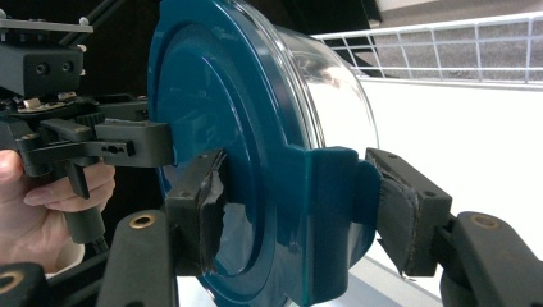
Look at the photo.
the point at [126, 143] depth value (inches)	6
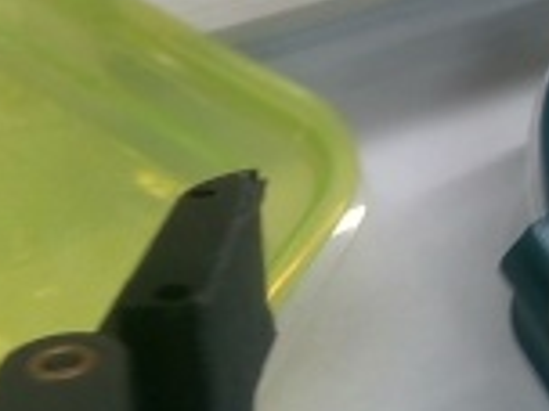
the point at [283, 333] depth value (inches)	8
